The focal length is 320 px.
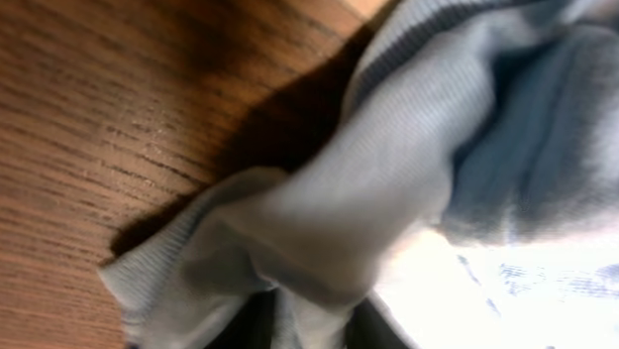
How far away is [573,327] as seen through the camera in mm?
134

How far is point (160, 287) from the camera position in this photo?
3.53 inches

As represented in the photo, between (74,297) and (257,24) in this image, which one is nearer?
(257,24)

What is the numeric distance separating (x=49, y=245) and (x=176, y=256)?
0.032m

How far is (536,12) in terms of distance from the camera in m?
0.063

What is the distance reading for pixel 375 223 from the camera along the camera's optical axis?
7.9 centimetres

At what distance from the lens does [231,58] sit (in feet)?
0.209

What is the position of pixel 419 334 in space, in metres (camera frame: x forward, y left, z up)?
(0.123, -0.043, -0.062)

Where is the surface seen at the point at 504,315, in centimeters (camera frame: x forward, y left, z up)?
(12.2, -7.5, -5.4)

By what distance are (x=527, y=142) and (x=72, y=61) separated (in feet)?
0.309

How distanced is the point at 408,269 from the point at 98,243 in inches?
3.40

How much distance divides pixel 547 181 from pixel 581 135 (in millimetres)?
12

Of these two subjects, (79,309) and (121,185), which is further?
(79,309)

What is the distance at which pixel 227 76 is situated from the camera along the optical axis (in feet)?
0.215

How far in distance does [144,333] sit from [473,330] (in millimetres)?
122

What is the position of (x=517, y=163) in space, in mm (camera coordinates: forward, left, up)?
(72, -47, 3)

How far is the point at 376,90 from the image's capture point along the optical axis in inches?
2.65

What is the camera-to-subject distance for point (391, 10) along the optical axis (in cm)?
6.3

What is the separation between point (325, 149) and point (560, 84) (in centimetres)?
5.0

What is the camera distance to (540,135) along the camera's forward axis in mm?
69
